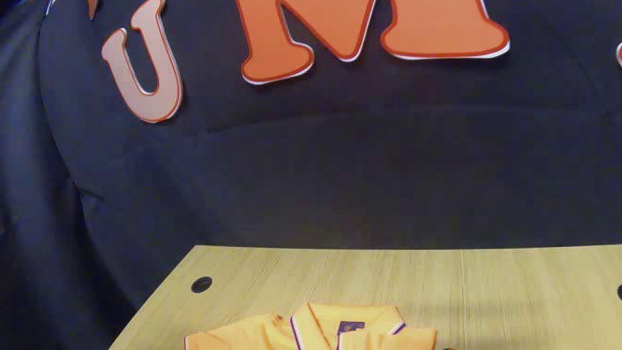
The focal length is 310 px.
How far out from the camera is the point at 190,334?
43.4 cm

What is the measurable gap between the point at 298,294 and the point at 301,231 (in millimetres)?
148

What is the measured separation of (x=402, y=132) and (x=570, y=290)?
15.16 inches

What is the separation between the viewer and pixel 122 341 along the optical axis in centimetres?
43.7

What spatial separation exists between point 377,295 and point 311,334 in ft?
0.436

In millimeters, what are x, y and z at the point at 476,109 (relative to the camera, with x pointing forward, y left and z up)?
(338, -204, 104)

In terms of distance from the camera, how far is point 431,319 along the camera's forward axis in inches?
14.15

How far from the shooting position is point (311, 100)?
41.9 centimetres

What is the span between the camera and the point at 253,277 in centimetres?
56.5

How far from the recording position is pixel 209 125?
0.512 m

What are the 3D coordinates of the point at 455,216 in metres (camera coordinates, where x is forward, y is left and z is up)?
(0.445, -0.233, -0.071)

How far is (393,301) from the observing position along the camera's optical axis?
0.417m

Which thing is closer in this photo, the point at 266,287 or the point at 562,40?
the point at 562,40

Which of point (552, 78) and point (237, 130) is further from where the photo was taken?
point (237, 130)

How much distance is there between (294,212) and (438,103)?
1.123 feet

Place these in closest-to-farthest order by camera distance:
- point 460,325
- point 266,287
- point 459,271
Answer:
point 460,325 < point 459,271 < point 266,287

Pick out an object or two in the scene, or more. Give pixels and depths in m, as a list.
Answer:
- table (560, 317): 0.268 m

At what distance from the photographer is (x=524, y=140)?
0.329 metres
